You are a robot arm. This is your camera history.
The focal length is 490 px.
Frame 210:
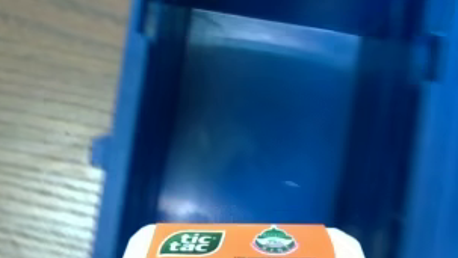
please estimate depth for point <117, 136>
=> around 144 millimeters
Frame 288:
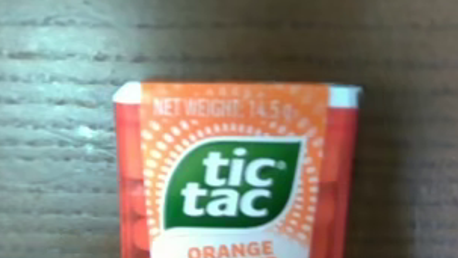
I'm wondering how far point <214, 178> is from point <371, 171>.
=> around 34 millimeters
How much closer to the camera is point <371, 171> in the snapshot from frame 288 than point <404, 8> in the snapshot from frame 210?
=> 87 millimeters
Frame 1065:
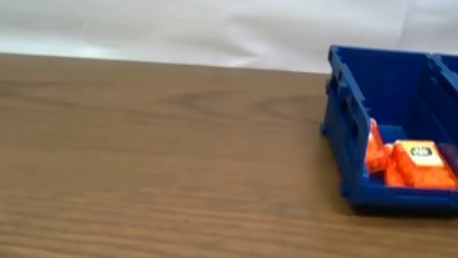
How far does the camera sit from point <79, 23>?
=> around 581 millimeters
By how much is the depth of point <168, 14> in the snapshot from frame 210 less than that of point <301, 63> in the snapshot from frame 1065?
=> 430 millimeters
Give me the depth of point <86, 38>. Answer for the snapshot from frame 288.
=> around 88 millimeters
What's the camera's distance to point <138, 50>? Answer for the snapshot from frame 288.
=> around 88 millimeters
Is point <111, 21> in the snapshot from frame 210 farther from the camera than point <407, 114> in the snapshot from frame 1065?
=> no
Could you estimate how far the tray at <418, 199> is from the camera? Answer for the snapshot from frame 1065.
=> around 366 millimeters
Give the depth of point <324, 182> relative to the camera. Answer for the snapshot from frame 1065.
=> around 422 millimeters
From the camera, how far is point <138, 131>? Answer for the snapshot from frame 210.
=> around 151 millimeters
